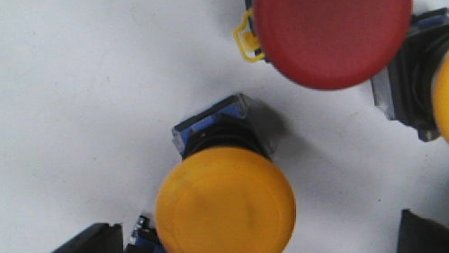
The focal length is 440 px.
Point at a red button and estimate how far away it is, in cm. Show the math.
Location: (333, 13)
Edge pixels: (255, 20), (409, 20)
Size in pixels = 409 - 255 = 154 px
Real size ≈ 3.7 cm
Depth = focal length * real size / size in pixels = 440 * 3.7 / 154 = 10.6 cm
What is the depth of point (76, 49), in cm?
17.4
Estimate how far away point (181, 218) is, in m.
0.117
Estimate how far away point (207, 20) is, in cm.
17.5
